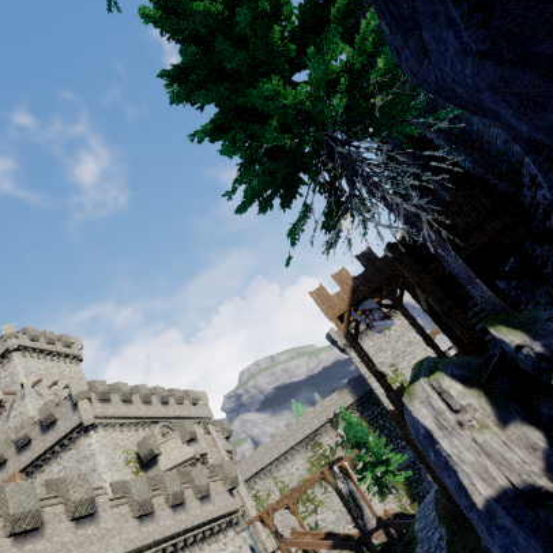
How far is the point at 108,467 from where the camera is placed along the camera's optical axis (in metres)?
34.5

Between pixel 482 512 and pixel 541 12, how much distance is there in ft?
19.3

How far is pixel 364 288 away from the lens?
93.4 ft

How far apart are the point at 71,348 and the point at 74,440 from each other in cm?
2403

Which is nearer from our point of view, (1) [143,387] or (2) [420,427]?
(2) [420,427]

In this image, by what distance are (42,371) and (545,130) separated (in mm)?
57212

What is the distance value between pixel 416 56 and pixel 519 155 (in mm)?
7003

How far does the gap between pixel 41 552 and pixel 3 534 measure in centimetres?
173

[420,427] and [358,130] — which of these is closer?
[420,427]

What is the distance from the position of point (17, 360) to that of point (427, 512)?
44.6 meters

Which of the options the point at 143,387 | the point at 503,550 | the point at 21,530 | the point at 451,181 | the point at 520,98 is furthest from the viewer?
the point at 143,387

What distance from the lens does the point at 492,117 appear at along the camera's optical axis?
11.7 feet

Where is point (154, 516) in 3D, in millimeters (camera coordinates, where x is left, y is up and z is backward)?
(6534, -12663, -23597)

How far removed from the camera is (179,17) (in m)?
9.72

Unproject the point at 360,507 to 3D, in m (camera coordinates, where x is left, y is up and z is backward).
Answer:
(-10.62, -29.56, -58.51)

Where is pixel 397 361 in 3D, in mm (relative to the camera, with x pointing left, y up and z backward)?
(-15842, -11100, -59393)

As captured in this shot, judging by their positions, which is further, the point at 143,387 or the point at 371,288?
the point at 143,387

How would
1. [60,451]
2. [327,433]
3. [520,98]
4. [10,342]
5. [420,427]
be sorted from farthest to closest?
[327,433]
[10,342]
[60,451]
[420,427]
[520,98]

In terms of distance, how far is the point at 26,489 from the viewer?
57.8 ft

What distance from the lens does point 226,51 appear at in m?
7.58

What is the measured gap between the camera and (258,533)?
39594 millimetres

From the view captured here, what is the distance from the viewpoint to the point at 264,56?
323 inches

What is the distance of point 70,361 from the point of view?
183 ft
